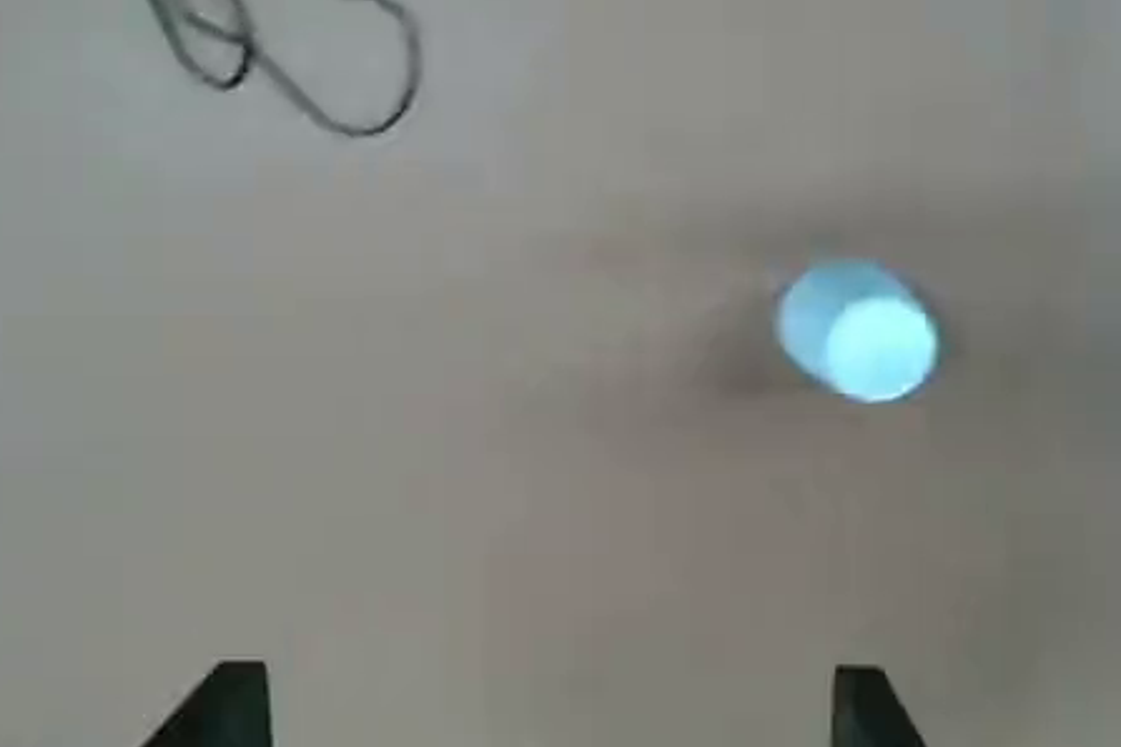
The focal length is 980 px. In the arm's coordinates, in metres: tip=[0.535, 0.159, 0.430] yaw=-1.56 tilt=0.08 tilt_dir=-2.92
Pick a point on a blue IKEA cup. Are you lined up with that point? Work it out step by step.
Blue IKEA cup: at (856, 332)
Going straight down, the gripper lands at: (594, 305)
Error right in the image ≈ 0.135 m
Error up in the image ≈ -0.003 m
Image right, in the arm's axes = (cos(yaw), sin(yaw)) = (cos(-1.56), sin(-1.56)) = (0.011, -1.000)
Image up, in the arm's axes = (-sin(yaw), cos(yaw)) = (1.000, 0.011)
Move = error right · image right + error up · image up = 0.135 · (0.011, -1.000) + (-0.003) · (1.000, 0.011) = (-0.002, -0.135) m
Target = tip + move = (0.535, 0.159) + (-0.002, -0.135) = (0.533, 0.024) m
Length of the move = √((-0.002)² + (-0.135)²) = 0.135 m
Lined up (within 0.02 m)? 0.135 ≥ 0.02, so no
